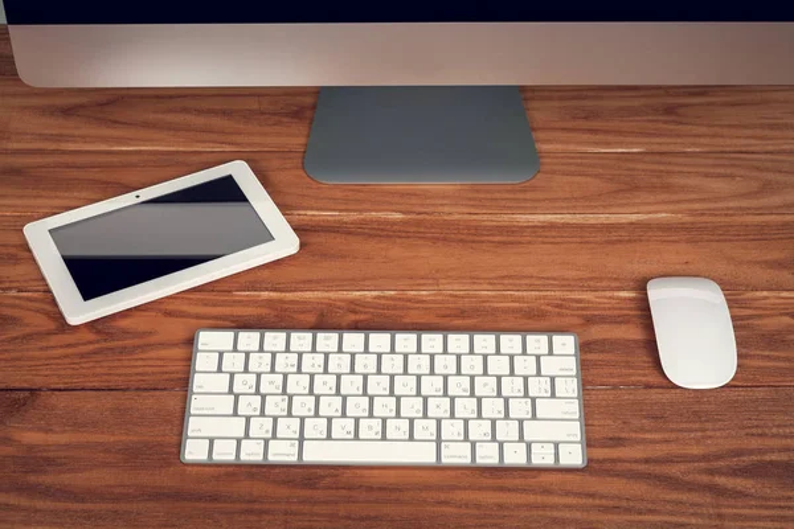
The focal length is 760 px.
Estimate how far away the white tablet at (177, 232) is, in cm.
70.2
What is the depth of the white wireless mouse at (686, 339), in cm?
63.6
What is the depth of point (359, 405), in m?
0.60
